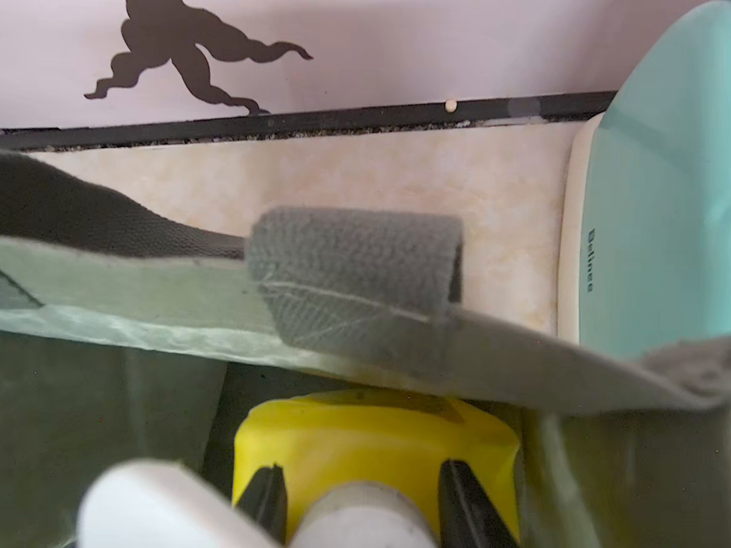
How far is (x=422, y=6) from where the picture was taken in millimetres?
346

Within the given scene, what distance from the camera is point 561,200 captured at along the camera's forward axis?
0.373 m

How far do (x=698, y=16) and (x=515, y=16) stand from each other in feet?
0.543

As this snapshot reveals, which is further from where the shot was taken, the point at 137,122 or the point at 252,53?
the point at 137,122

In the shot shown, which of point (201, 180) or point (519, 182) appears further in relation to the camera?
point (201, 180)

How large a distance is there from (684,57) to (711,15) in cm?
1.9

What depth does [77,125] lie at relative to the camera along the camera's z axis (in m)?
0.481

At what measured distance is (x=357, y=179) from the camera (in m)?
0.402

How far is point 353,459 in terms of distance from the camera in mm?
102

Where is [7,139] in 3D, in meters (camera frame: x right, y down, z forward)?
(-0.415, -0.146, 0.479)

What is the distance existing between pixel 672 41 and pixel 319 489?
0.285 metres

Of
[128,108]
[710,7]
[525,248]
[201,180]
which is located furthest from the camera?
[128,108]

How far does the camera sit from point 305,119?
1.456ft

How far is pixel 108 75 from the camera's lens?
0.415 meters

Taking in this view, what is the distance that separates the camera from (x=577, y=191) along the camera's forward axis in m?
0.347

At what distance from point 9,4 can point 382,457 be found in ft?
1.514

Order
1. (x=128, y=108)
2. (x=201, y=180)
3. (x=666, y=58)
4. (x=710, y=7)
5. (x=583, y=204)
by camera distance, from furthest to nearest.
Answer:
(x=128, y=108) → (x=201, y=180) → (x=583, y=204) → (x=666, y=58) → (x=710, y=7)

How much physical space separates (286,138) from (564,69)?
0.926 feet

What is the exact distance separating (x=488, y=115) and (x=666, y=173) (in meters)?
0.217

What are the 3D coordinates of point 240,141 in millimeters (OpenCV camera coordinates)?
(-130, -130, 433)

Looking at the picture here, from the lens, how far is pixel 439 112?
0.423m

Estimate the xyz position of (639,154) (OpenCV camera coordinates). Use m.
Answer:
(0.169, -0.070, 0.257)

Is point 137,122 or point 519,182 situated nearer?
point 519,182
